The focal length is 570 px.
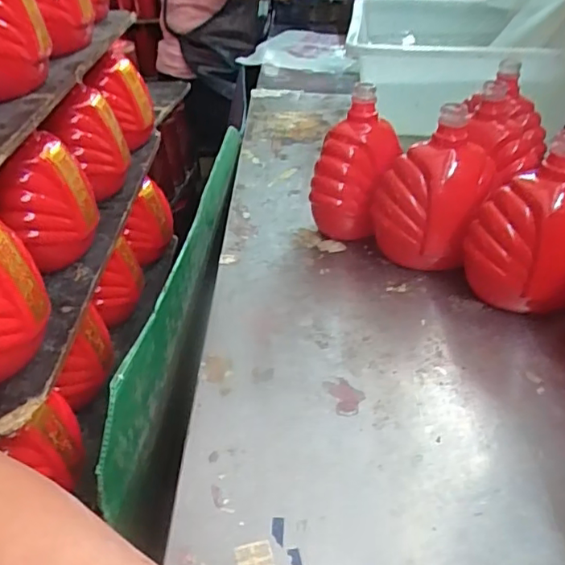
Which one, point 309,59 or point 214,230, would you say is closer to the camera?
point 214,230

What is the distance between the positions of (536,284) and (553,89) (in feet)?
1.421

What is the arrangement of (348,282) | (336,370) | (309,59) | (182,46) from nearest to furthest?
(336,370) → (348,282) → (309,59) → (182,46)

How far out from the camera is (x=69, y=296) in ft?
1.822

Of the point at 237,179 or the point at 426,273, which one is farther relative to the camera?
the point at 237,179

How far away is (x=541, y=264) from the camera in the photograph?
0.499 m

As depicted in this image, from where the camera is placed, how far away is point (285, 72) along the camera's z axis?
987 mm

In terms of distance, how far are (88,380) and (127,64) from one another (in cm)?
39.2

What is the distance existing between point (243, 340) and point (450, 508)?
0.731ft

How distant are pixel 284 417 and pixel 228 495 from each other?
0.082 meters

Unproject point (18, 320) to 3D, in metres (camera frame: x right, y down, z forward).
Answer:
(-0.209, 0.030, 0.454)

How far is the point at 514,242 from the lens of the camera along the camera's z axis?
526mm

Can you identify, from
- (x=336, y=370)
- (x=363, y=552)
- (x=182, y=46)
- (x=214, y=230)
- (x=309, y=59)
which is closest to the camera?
(x=363, y=552)

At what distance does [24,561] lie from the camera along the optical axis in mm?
236

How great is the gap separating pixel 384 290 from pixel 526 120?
0.274 metres

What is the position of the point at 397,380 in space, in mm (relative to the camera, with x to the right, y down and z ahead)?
(96, 82, 479)

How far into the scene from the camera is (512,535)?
1.182 feet

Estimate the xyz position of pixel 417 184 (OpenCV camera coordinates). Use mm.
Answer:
(135, -98, 573)

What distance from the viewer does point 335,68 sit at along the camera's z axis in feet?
3.334

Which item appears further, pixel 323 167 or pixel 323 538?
pixel 323 167

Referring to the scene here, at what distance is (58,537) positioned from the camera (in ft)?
0.811

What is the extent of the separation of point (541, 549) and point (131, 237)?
66.6cm

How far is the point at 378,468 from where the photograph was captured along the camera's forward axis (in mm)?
409
